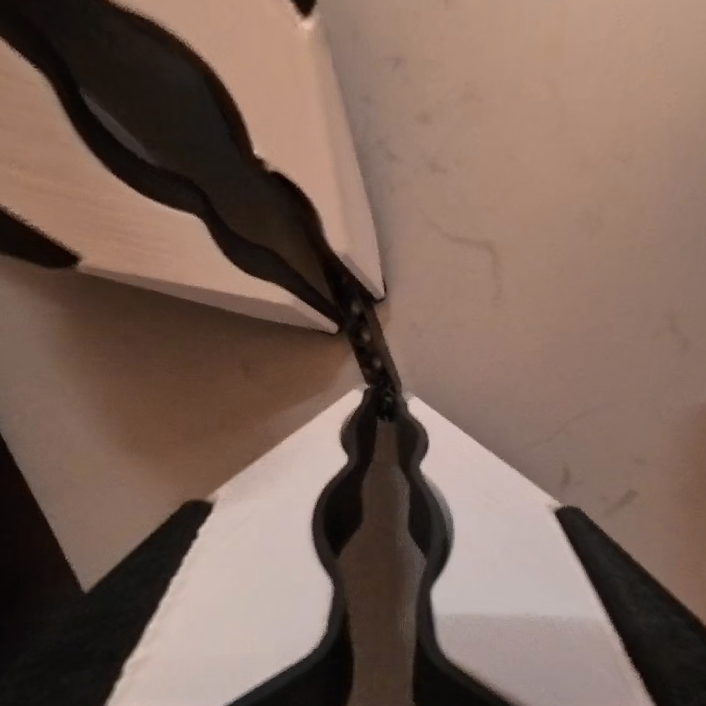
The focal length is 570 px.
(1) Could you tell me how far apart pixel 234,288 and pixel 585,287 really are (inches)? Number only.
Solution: 3.4
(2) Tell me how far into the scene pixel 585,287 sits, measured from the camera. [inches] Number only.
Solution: 5.8
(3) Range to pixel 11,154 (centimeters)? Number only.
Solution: 10.8
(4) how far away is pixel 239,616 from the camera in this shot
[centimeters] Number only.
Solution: 7.2
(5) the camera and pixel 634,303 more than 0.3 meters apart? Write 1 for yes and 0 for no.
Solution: 0
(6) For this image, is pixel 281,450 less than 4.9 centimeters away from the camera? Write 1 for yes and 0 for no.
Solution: 0
